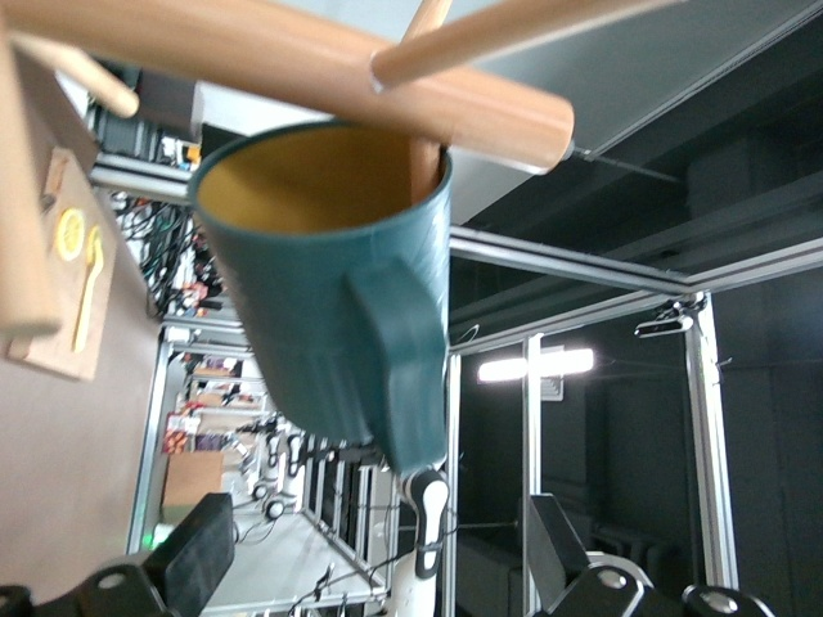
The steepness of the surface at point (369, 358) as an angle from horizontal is 26°.
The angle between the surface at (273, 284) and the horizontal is 62°.
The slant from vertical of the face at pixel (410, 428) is 2°.
